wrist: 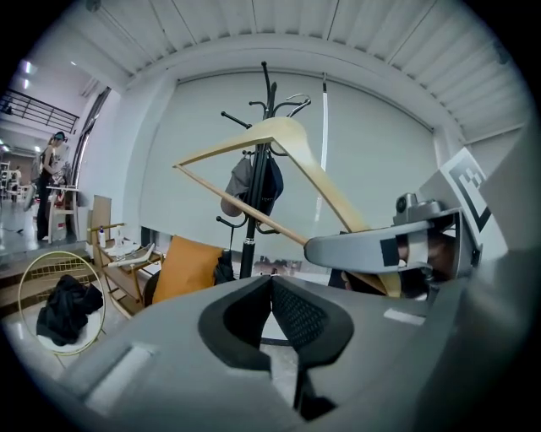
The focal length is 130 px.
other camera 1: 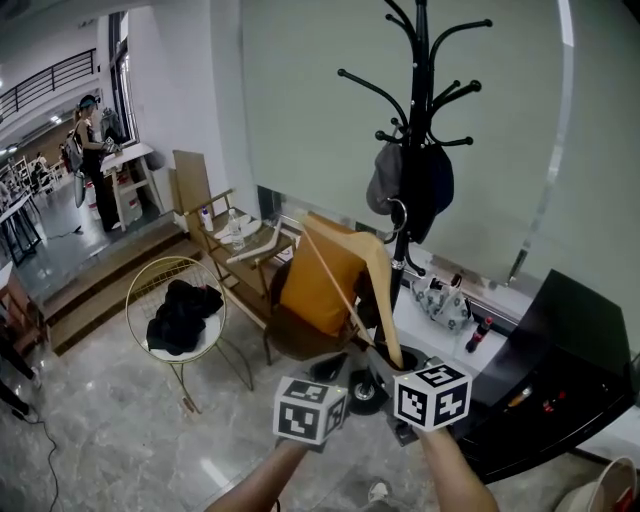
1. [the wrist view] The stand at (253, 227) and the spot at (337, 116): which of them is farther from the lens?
the spot at (337, 116)
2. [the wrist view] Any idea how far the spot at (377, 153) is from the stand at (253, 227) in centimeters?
about 128.2 centimeters
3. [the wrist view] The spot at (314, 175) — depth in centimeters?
about 13.4 centimeters
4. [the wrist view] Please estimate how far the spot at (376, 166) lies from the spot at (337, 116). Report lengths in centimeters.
about 57.7 centimeters
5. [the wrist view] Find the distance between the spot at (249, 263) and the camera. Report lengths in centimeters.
about 50.0 centimeters
